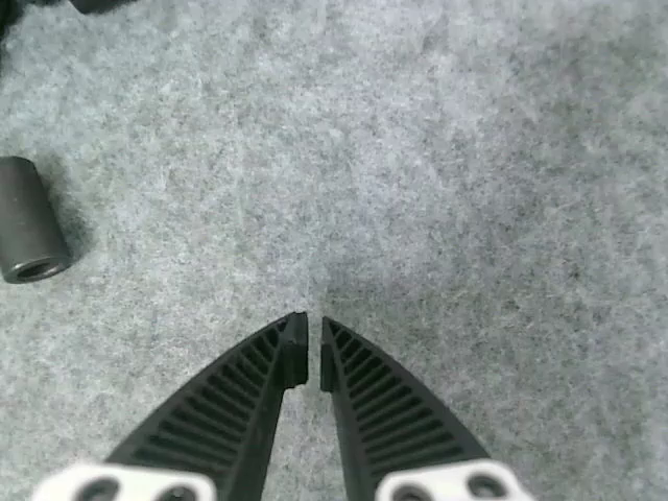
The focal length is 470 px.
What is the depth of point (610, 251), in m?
0.135
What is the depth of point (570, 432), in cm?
13.1
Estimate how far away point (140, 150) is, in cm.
14.6
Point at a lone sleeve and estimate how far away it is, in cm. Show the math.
Location: (31, 235)
Edge pixels: (36, 167), (36, 280)
Apparent size = 280 − 167 = 113 px
Actual size ≈ 3.5 cm
Depth = focal length × actual size / apparent size = 470 × 3.5 / 113 = 14.6 cm
